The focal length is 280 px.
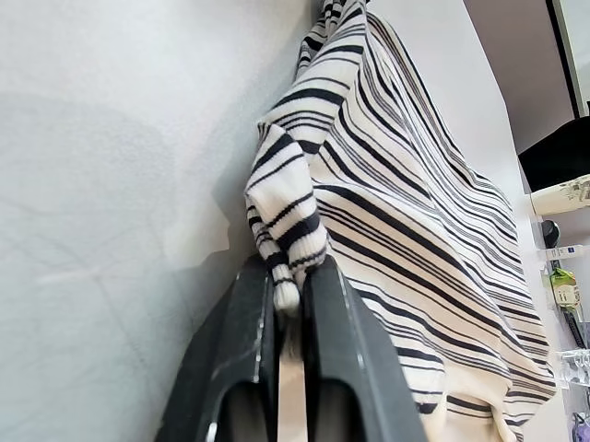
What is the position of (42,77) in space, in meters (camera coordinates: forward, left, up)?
(0.068, 0.062, 0.039)

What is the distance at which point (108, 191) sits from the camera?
7.3 cm

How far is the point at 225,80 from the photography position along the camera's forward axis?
10.5 cm

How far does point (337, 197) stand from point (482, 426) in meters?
0.19

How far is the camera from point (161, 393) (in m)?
0.07

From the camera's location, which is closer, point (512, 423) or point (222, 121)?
point (222, 121)

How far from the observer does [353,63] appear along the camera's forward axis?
118 mm

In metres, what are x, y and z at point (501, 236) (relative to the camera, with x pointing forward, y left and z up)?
(0.269, -0.200, 0.000)

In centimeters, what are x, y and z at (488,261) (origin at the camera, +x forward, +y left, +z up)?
(24.4, -16.9, -2.2)

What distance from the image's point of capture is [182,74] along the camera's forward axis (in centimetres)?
9.5

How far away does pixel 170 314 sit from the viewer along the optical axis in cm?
7.6

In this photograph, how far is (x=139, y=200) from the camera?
0.254 ft

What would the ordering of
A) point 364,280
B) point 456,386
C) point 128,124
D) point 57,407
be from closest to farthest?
point 57,407 → point 128,124 → point 364,280 → point 456,386

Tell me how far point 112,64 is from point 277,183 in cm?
5.8

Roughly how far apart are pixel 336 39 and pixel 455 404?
0.20 metres

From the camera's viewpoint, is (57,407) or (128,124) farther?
(128,124)

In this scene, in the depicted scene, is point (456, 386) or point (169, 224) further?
point (456, 386)

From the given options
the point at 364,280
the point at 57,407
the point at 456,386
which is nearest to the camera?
the point at 57,407

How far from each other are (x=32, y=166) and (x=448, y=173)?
256 mm

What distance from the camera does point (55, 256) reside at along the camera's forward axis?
6.4cm

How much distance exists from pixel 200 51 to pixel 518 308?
307mm

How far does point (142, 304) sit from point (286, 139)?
0.204ft

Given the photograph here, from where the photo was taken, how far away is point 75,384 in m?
0.06
